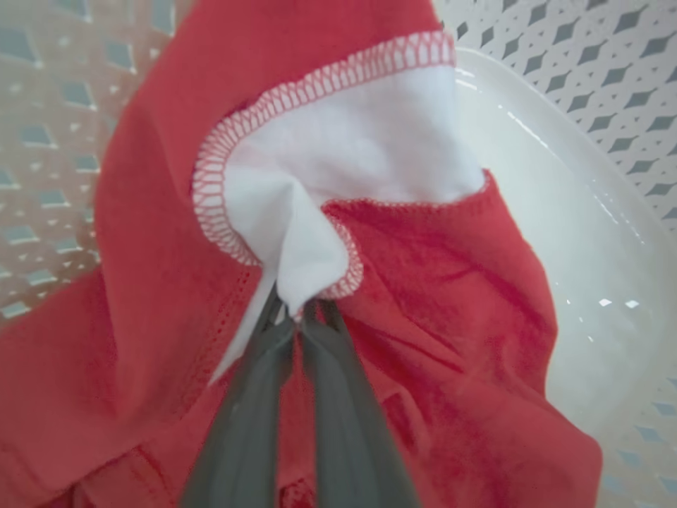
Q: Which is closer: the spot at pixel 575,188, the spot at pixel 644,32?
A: spot at pixel 644,32
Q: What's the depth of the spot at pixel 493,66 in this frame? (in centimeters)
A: 16.3
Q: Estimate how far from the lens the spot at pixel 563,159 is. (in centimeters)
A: 17.2
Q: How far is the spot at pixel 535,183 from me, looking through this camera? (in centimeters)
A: 17.6
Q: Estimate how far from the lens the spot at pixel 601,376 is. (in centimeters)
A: 15.9
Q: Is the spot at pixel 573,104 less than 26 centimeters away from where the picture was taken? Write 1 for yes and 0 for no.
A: 1
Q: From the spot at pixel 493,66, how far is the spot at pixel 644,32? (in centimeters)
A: 5.3
